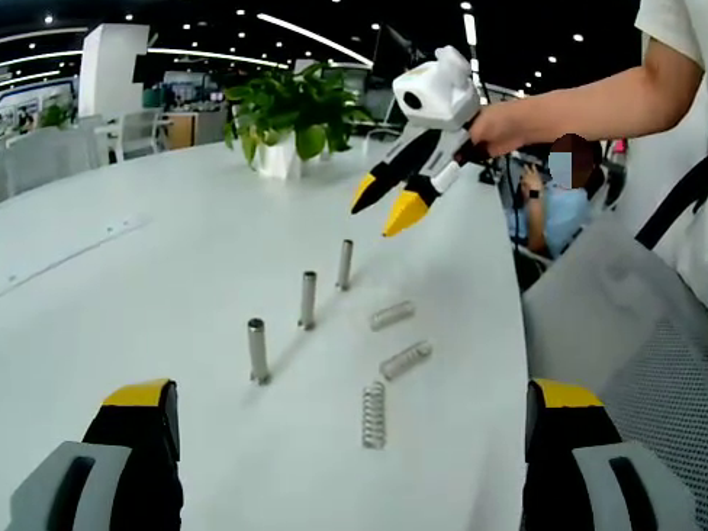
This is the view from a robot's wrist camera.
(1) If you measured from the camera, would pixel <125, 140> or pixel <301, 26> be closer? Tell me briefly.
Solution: Pixel <125, 140> is closer to the camera.
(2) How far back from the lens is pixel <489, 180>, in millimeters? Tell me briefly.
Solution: I'd say 1163 mm.
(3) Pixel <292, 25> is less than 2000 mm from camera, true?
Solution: No
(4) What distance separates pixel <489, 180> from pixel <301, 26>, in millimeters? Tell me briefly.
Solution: Approximately 5423 mm.
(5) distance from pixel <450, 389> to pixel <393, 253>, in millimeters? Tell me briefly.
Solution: Close to 248 mm.
